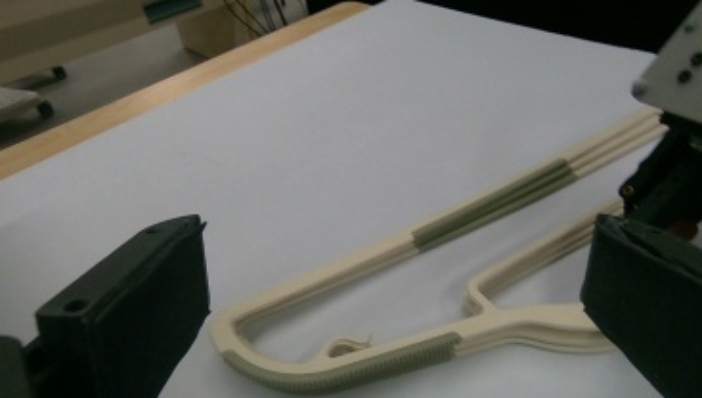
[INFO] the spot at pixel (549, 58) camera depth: 474 mm.
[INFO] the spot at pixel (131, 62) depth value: 1957 mm.
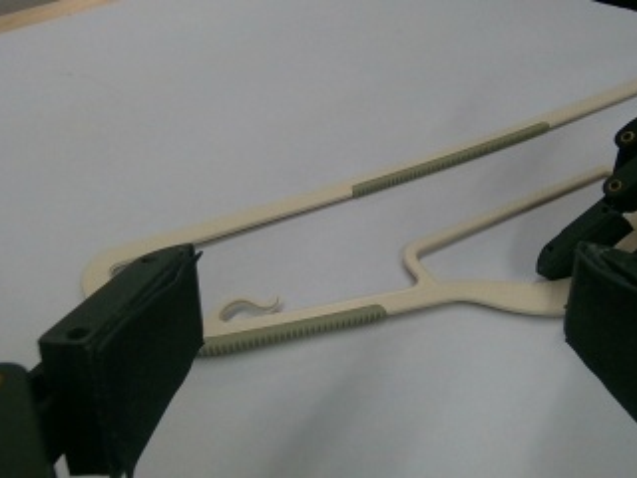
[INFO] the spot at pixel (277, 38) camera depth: 361 mm.
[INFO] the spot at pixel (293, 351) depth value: 174 mm.
